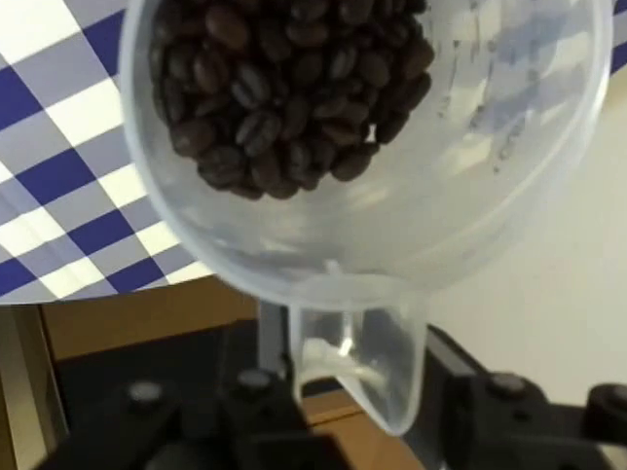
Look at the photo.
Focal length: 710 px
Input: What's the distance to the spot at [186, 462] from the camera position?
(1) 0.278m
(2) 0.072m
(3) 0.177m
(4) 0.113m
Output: (4)
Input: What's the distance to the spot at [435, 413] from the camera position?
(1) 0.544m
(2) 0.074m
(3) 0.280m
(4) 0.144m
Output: (4)
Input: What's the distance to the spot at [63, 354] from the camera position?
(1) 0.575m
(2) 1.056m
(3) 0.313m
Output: (2)
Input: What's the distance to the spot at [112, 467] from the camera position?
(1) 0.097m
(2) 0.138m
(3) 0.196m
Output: (1)
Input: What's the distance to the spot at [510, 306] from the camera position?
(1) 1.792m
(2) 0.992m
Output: (2)
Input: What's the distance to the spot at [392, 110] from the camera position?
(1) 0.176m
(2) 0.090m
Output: (1)
